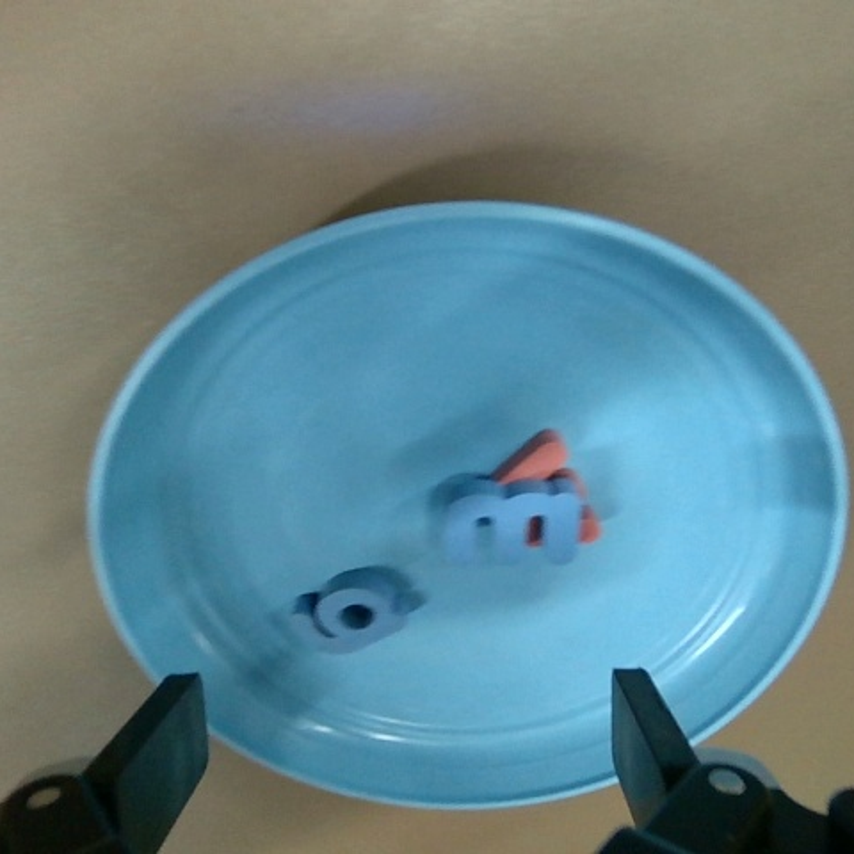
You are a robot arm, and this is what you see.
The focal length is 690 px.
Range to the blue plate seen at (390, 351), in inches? I'd estimate 7in.
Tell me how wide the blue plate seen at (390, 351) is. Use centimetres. 19cm wide.
